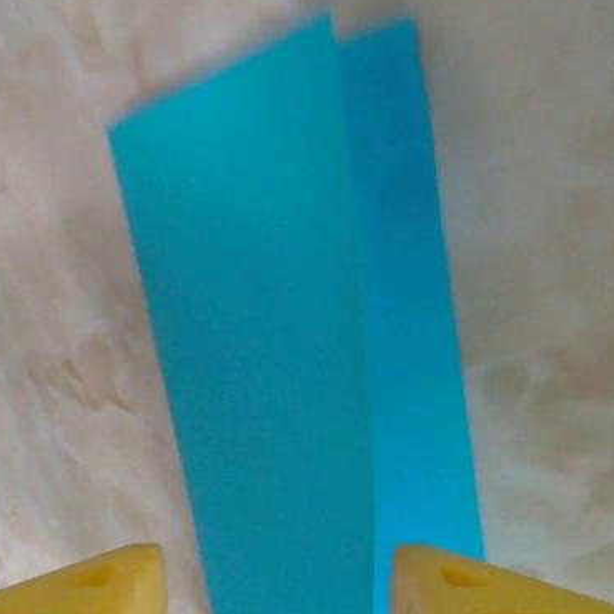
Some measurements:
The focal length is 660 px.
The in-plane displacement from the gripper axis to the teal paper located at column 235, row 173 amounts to 0.9 cm left and 4.2 cm up.
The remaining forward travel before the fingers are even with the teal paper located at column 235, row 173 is 7.1 cm.
